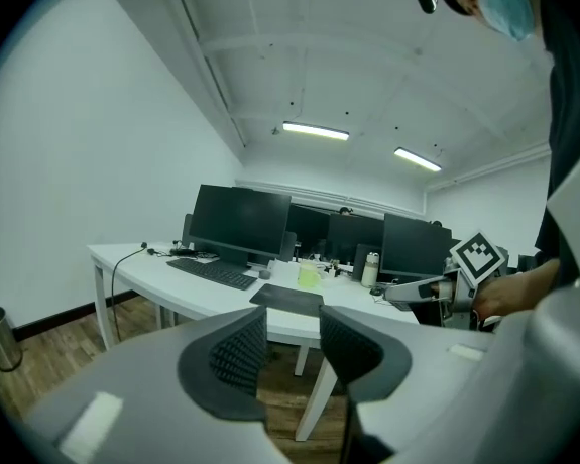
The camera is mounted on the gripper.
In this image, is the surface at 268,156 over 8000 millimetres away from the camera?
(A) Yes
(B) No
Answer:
(B)
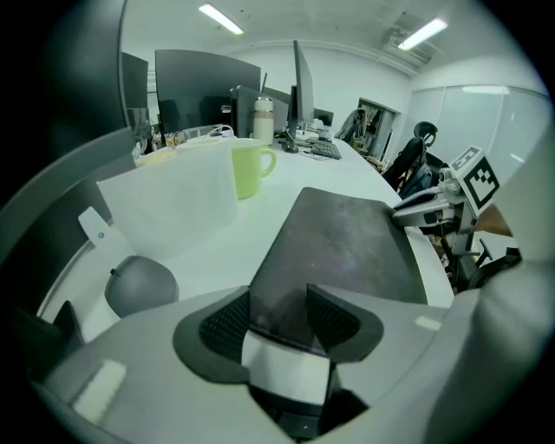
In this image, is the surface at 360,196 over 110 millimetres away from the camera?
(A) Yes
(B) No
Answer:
(A)
